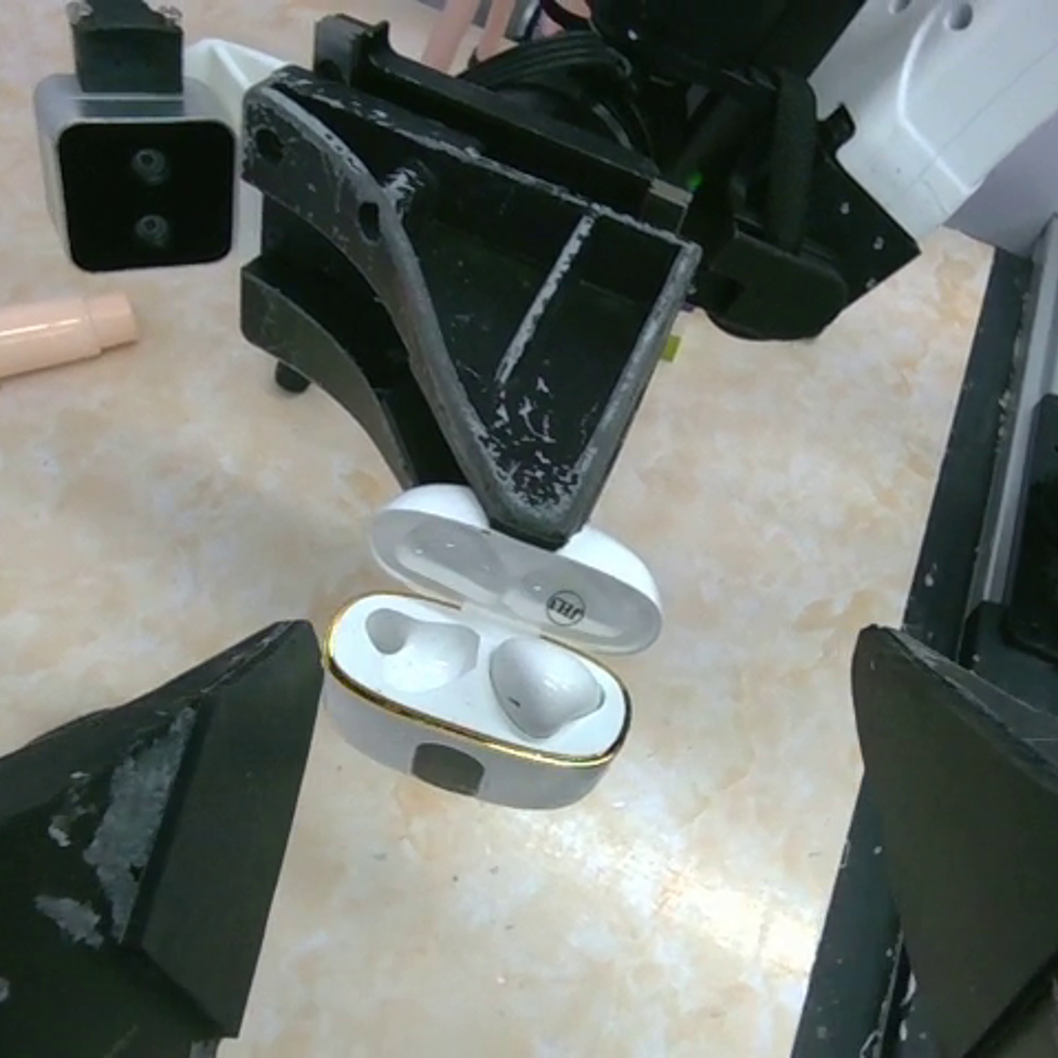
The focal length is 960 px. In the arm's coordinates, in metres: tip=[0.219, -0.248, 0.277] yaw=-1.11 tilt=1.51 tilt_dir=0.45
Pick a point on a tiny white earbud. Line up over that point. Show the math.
Tiny white earbud: at (545, 684)
Going straight down, the gripper lands at: (570, 676)
Gap right in the image ≈ -0.004 m
Gap up in the image ≈ -0.002 m
Image right, in the arm's axes = (cos(yaw), sin(yaw)) = (cos(-1.11), sin(-1.11)) = (0.445, -0.896)
Image up, in the arm's axes = (-sin(yaw), cos(yaw)) = (0.896, 0.445)
Move = gap right × image right + gap up × image up = -0.004 × (0.445, -0.896) + (-0.002) × (0.896, 0.445) = (-0.004, 0.003) m
Target = tip + move = (0.219, -0.248) + (-0.004, 0.003) = (0.215, -0.245) m
Distance to move = √((-0.004)² + 0.003²) = 0.005 m
Lined up to begin with (within 0.02 m)? 0.005 < 0.02, so yes
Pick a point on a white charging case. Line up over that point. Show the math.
White charging case: at (408, 699)
Going straight down, the gripper lands at: (570, 676)
Gap right in the image ≈ -0.026 m
Gap up in the image ≈ -0.003 m
Image right, in the arm's axes = (cos(yaw), sin(yaw)) = (cos(-1.11), sin(-1.11)) = (0.445, -0.896)
Image up, in the arm's axes = (-sin(yaw), cos(yaw)) = (0.896, 0.445)
Move = gap right × image right + gap up × image up = -0.026 × (0.445, -0.896) + (-0.003) × (0.896, 0.445) = (-0.014, 0.022) m
Target = tip + move = (0.219, -0.248) + (-0.014, 0.022) = (0.205, -0.226) m
Distance to move = √((-0.014)² + 0.022²) = 0.026 m
Lined up to begin with (within 0.02 m)? 0.026 ≥ 0.02, so no
